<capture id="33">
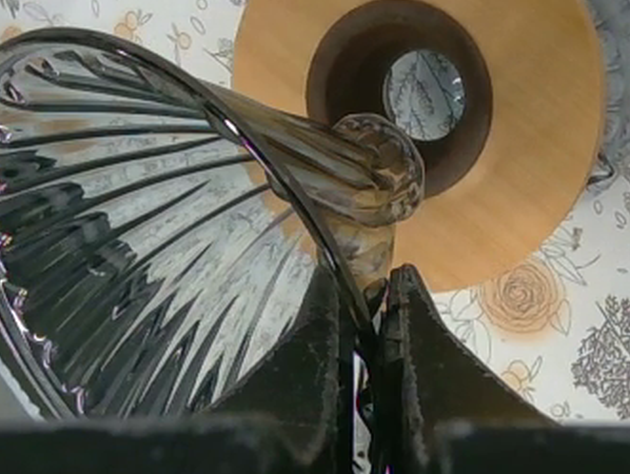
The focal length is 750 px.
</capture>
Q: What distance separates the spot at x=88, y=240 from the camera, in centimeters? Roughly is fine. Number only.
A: 18
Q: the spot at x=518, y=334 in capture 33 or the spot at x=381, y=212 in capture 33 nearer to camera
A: spot at x=381, y=212 in capture 33
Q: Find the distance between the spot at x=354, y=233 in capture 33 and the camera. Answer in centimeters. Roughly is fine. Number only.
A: 16
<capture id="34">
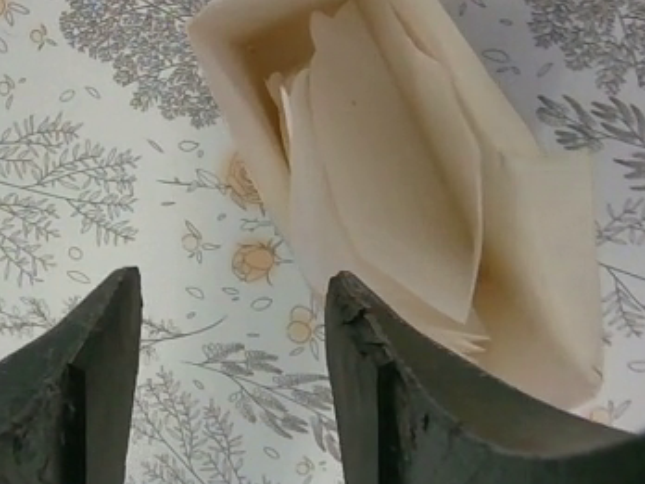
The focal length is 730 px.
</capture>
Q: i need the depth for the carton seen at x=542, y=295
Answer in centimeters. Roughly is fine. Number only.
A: 21
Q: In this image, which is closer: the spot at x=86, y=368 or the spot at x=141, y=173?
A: spot at x=86, y=368
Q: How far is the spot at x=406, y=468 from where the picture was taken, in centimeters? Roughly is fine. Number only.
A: 8
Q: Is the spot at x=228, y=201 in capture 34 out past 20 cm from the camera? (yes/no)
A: yes
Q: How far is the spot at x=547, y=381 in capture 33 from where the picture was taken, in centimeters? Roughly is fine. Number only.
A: 33
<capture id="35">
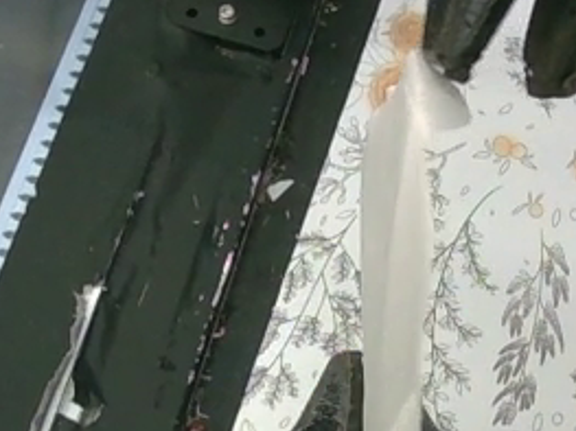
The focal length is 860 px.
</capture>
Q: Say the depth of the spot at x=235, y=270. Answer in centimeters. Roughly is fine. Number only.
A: 47
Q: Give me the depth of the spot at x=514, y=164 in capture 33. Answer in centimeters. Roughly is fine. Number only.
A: 21
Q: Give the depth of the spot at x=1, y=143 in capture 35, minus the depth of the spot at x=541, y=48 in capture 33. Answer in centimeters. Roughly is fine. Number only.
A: 30
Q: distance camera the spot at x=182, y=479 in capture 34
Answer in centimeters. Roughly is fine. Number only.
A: 35
